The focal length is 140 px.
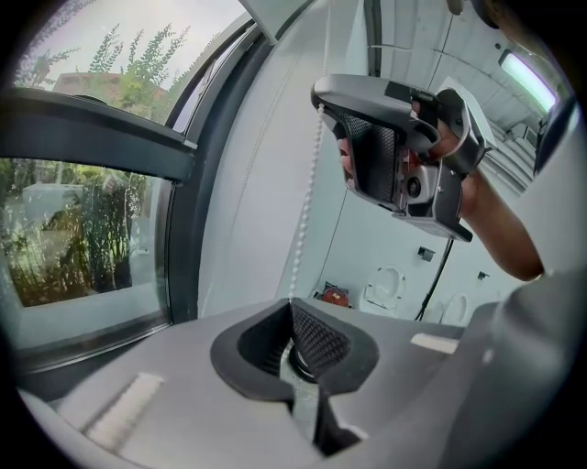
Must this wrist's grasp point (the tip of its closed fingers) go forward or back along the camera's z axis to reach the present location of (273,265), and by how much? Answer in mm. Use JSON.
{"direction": "forward", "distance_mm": 121}

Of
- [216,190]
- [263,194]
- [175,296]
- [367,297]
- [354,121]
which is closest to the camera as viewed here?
[354,121]

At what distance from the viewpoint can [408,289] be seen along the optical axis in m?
1.132

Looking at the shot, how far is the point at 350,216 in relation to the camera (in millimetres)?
1407

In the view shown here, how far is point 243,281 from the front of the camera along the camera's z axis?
26.3 centimetres

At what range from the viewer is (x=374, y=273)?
126.4cm

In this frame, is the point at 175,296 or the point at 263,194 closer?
the point at 263,194

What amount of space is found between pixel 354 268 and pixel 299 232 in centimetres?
138.3

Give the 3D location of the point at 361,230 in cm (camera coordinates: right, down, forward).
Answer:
(75.3, -2.1, 136.3)

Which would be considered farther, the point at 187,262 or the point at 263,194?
the point at 187,262

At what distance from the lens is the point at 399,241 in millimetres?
1232

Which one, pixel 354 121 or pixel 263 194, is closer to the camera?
pixel 354 121

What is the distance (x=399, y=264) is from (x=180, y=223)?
1.720 metres

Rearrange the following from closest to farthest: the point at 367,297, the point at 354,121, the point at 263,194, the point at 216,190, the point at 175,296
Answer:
1. the point at 354,121
2. the point at 263,194
3. the point at 216,190
4. the point at 175,296
5. the point at 367,297

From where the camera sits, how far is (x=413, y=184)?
9.0cm

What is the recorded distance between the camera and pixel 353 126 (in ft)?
0.318

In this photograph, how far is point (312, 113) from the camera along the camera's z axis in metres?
0.192

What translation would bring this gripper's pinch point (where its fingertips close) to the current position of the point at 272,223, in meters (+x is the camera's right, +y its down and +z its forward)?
(-0.037, -0.069, 0.119)

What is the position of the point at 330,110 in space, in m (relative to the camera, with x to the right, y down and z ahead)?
(0.034, -0.102, 0.091)

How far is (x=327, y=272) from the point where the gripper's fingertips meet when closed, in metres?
1.452

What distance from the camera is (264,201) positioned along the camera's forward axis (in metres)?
0.235

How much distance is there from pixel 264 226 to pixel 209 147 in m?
0.219

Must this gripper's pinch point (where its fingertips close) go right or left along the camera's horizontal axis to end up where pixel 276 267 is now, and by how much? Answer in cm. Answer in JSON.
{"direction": "left", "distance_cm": 3.1}

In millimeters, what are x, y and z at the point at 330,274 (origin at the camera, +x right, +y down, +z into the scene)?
(439, 459, 1441)

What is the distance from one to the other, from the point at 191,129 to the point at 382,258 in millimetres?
1652

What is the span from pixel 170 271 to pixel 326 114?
0.530 metres

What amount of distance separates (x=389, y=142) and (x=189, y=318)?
1.886ft
